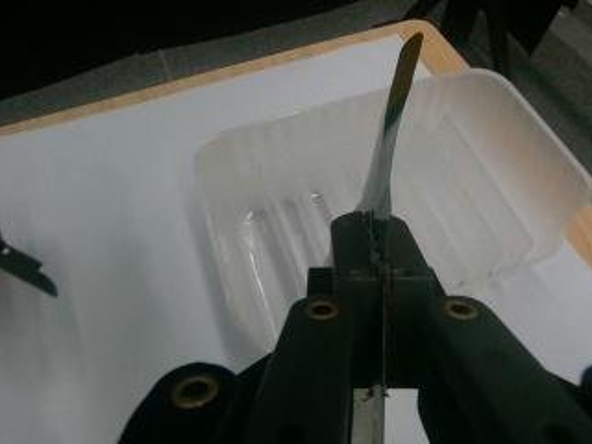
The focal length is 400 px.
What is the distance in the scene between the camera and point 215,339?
0.966 ft

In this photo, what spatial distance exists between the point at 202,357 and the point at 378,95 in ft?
0.732

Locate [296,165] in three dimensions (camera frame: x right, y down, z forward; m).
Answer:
(0.001, -0.044, 0.313)

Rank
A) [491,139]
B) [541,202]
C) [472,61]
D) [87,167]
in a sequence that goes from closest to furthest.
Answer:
[541,202]
[491,139]
[87,167]
[472,61]

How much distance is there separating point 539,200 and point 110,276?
326 mm

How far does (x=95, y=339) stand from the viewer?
0.983ft

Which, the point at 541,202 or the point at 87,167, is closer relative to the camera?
the point at 541,202

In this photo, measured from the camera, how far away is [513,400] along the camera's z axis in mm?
49

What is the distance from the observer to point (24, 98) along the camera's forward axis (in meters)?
1.268

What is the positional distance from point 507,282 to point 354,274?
0.881 ft

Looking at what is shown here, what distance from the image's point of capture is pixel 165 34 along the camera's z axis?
1244 millimetres

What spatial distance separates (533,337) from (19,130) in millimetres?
498

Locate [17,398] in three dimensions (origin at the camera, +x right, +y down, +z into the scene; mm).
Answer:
(-185, 118, 284)

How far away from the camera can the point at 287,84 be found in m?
0.421

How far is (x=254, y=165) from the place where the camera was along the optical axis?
298mm

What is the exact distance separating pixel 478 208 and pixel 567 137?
1205 mm

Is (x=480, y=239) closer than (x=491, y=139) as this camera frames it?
Yes

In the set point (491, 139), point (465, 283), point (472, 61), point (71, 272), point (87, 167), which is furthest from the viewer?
point (472, 61)

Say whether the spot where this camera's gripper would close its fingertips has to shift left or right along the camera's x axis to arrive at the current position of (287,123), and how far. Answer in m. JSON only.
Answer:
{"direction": "left", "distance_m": 0.024}

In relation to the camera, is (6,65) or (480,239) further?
(6,65)

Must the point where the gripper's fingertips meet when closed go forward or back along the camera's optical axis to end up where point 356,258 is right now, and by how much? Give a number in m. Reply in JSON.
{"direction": "back", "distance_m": 0.021}

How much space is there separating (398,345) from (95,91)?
1.413 metres

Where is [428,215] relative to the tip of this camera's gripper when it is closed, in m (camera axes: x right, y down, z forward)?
(0.076, -0.011, 0.169)

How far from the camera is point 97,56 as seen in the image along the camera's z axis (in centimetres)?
122.0

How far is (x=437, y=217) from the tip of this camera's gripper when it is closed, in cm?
18.5

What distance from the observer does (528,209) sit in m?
0.284

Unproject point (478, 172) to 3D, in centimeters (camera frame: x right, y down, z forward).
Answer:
(13.4, -3.6, 28.4)
